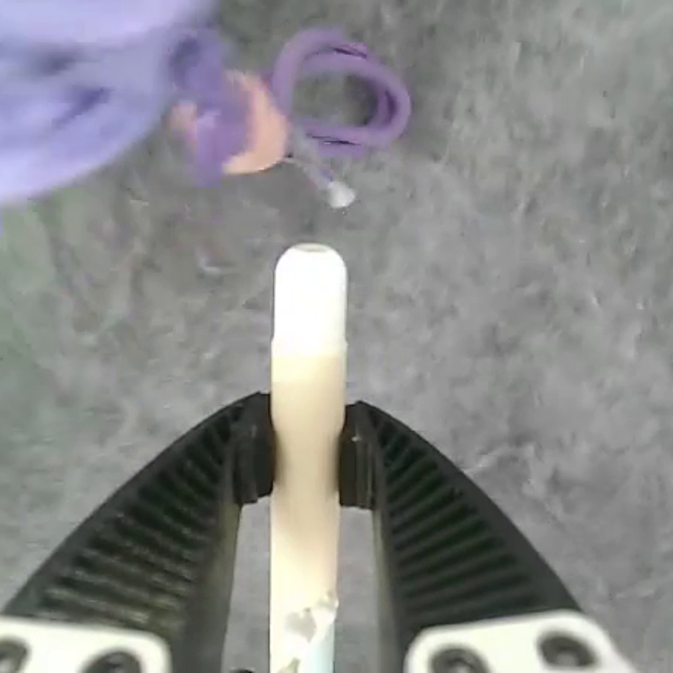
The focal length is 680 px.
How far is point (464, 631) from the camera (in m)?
0.077
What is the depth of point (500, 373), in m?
0.248
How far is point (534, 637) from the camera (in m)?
0.074
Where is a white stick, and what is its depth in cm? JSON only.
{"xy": [309, 272], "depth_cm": 11.1}
